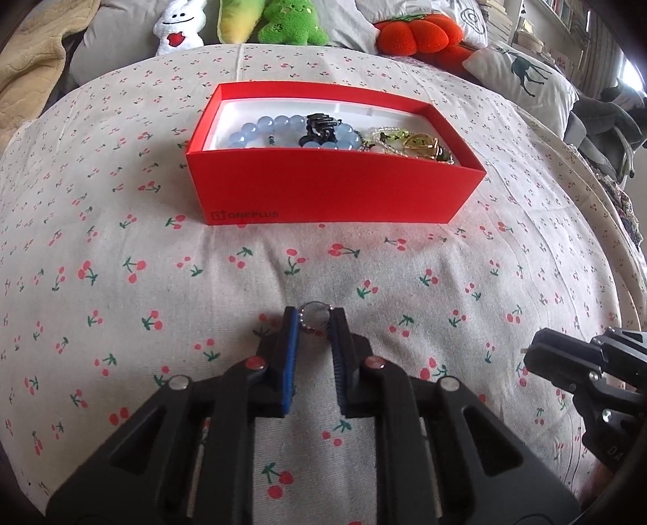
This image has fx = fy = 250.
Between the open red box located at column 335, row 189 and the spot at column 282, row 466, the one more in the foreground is the spot at column 282, row 466.
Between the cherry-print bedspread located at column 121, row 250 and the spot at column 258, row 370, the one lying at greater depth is the cherry-print bedspread located at column 121, row 250.
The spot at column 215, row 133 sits 5.2 inches from the camera.
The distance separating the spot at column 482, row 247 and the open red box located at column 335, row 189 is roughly 4.8 inches.
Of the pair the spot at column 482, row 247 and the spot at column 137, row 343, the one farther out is the spot at column 482, row 247.
